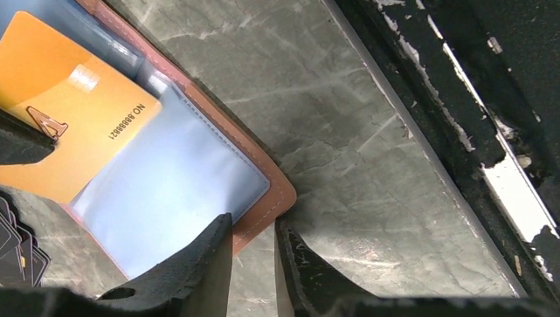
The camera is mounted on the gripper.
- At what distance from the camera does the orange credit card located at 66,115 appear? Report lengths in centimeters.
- 14.6 cm.
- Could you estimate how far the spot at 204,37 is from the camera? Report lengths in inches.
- 5.2 in.
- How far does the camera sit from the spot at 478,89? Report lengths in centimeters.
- 11.1 cm.
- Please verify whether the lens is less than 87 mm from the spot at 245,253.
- No.
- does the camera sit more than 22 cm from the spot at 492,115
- No.
